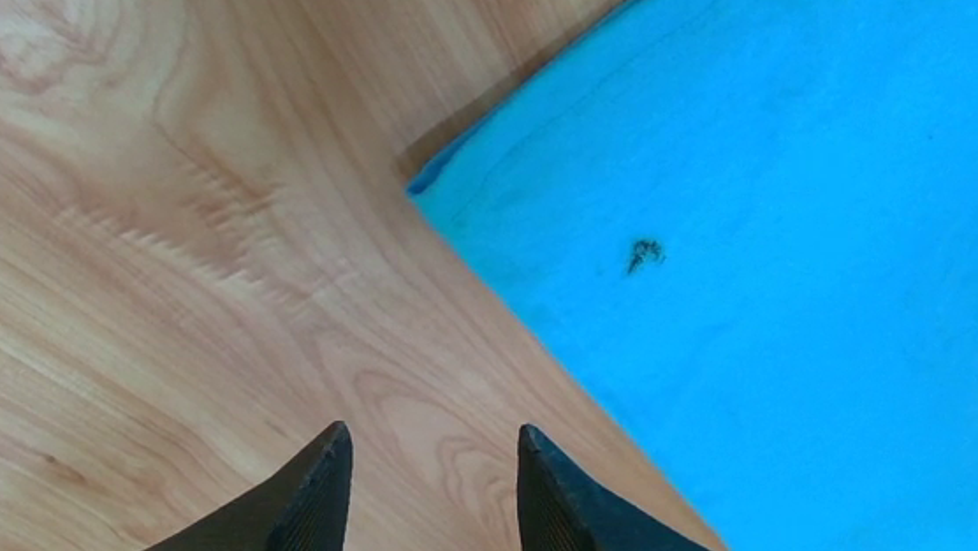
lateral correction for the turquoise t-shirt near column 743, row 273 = right
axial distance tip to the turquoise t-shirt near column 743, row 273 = 7.8 cm
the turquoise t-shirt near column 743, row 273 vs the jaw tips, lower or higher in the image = higher
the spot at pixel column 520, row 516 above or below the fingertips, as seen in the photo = below
